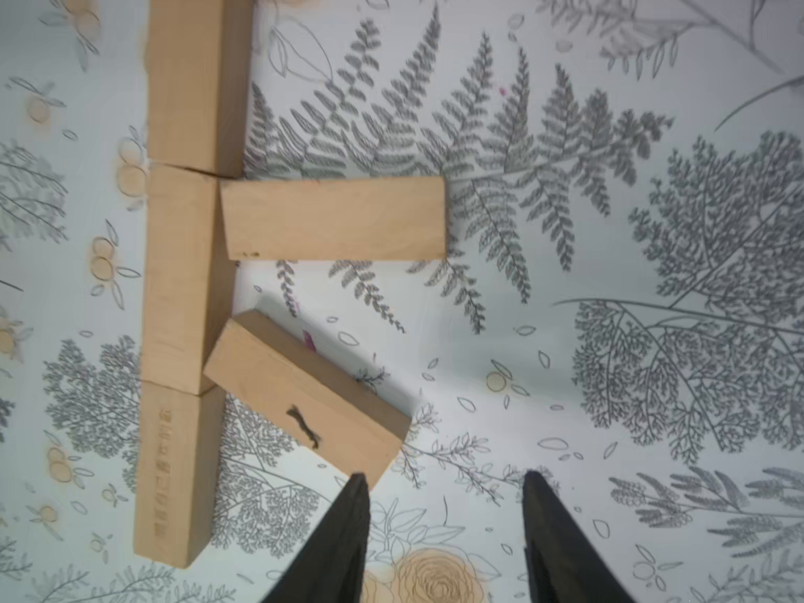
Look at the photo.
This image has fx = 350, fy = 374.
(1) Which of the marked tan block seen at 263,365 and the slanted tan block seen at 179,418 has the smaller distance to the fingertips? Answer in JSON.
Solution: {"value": "marked tan block"}
